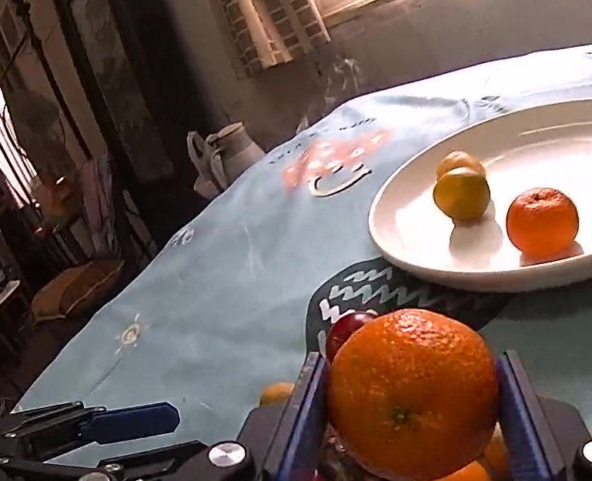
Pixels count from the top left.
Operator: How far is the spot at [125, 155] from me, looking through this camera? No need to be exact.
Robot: About 1944 mm from the camera.
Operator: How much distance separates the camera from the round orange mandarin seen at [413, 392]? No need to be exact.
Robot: 96 mm.
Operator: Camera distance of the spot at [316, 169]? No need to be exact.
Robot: Roughly 549 mm.
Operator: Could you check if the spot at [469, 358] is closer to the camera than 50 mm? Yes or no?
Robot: No.
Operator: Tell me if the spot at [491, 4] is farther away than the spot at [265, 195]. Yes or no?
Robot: Yes.
